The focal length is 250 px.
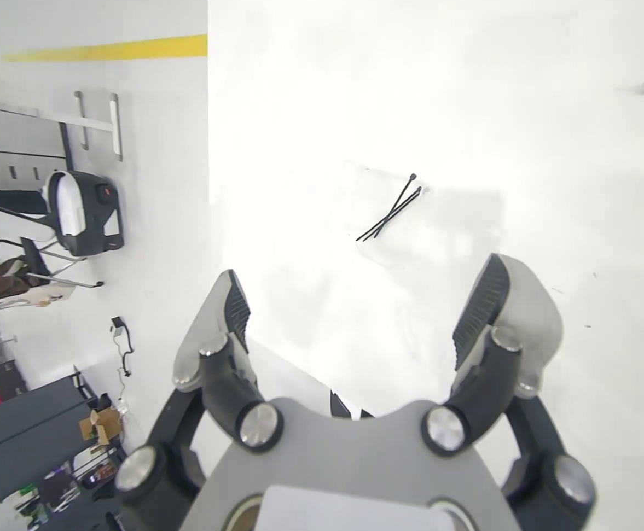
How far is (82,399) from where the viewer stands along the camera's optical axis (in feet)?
13.921

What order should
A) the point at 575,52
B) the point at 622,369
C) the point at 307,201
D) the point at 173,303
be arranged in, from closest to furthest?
the point at 575,52 → the point at 622,369 → the point at 307,201 → the point at 173,303

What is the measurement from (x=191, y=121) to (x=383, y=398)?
6.234 ft

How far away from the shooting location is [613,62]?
143mm

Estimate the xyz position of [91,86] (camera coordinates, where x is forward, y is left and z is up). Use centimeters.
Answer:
(224.1, 188.9, 150.7)

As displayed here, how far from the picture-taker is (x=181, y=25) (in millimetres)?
1464

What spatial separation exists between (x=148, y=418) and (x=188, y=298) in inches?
83.52

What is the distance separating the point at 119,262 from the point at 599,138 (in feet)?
10.975

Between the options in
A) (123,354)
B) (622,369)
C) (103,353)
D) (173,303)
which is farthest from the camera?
(103,353)

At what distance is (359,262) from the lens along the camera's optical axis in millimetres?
312

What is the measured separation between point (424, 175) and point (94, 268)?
3.842m

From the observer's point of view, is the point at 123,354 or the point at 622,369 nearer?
the point at 622,369

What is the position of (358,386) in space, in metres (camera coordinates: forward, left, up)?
(0.356, -0.057, -0.174)

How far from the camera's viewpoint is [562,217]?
181mm

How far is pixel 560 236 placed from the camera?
18.5 centimetres

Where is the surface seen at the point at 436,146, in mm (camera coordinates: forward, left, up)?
(228, -118, 122)

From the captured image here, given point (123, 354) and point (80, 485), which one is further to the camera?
point (80, 485)

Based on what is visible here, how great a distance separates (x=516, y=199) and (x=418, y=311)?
0.502 ft

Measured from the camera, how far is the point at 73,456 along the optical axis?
3.874 meters

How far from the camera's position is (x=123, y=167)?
2.236 meters

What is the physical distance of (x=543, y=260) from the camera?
0.641ft
